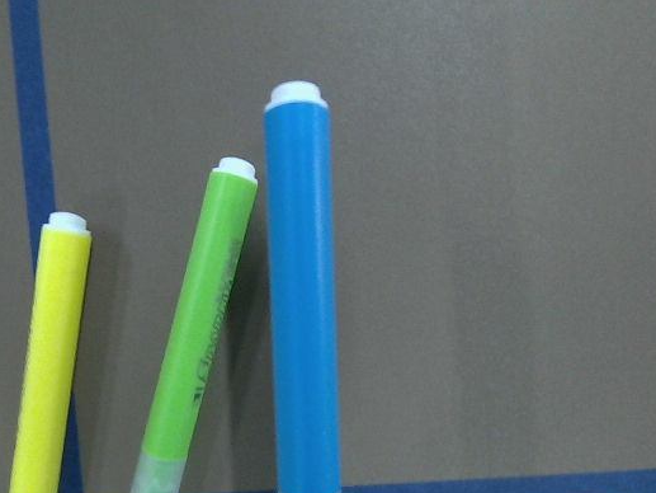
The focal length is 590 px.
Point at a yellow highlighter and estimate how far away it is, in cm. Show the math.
Location: (65, 244)
Endpoints: (20, 408), (66, 414)
Size in pixels = sqrt((66 - 20)**2 + (414 - 408)**2) = 46 px
Physical size ~ 1.4 cm
Depth = focal length * physical size / size in pixels = 590 * 1.4 / 46 = 18.0 cm
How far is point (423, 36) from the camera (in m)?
0.196
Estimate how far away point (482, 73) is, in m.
0.195
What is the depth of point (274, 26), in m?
0.198
